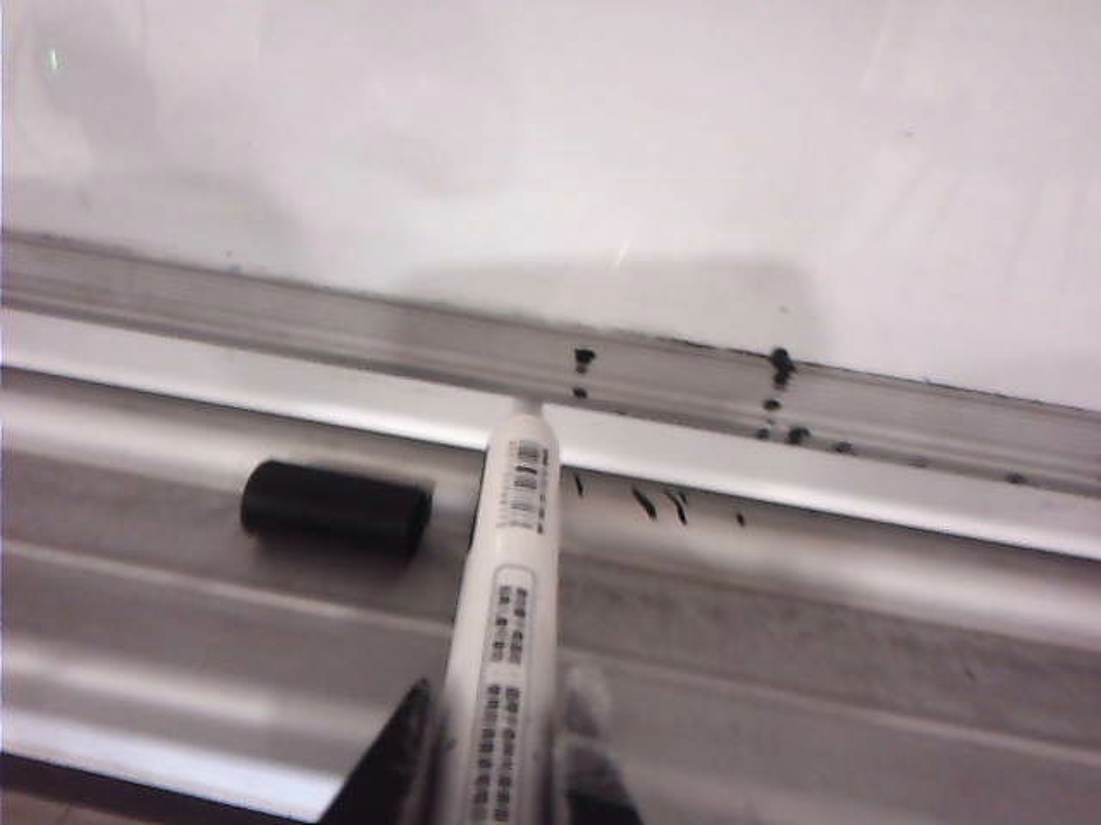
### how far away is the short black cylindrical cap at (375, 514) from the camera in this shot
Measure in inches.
5.8in.

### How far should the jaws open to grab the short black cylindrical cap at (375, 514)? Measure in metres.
0.012m.

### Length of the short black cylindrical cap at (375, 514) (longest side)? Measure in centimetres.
3.4cm.

